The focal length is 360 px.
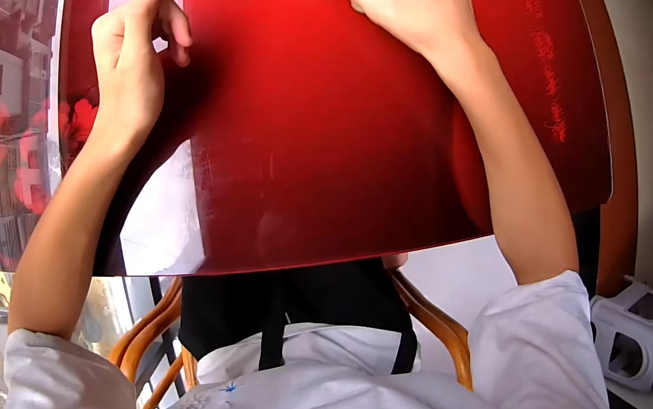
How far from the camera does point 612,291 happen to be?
1.11 metres

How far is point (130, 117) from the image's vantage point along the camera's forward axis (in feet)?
0.70

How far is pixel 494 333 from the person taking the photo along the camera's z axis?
302mm

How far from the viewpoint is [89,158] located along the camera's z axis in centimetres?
22.4

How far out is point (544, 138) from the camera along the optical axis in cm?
34.2

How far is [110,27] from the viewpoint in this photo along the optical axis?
183 mm

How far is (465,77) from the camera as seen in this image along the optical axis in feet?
0.85

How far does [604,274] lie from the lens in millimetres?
1145

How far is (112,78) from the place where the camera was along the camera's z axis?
0.650ft
